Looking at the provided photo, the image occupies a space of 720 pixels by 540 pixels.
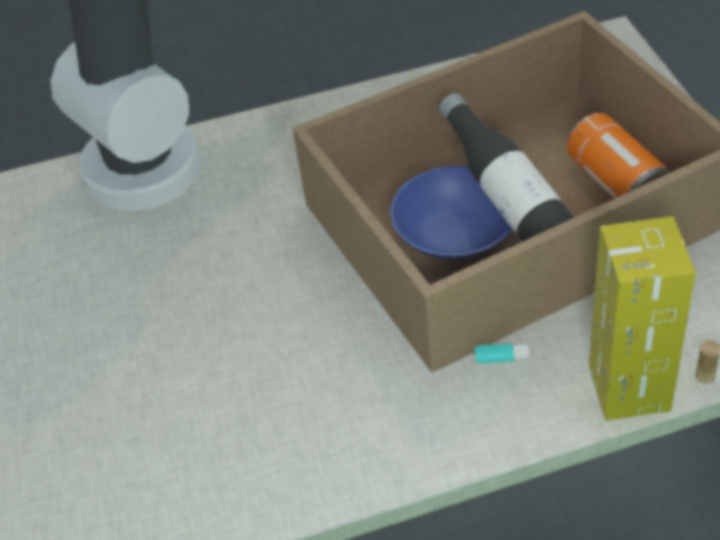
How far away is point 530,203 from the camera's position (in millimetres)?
1206

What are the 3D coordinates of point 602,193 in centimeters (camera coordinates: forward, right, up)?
(133.6, 28.7, 9.1)

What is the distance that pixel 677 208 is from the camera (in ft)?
3.97

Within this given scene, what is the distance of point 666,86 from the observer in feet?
4.19

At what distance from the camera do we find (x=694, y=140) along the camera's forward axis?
1.27 meters

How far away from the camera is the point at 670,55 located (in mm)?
2491

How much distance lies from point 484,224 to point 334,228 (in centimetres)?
17.4

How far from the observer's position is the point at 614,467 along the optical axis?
1.79 meters

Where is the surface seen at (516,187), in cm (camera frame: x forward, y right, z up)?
(121.9, 16.8, 8.8)

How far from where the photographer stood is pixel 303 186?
1349 millimetres

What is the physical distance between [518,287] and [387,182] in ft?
0.94

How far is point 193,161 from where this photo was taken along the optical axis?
1.40 metres
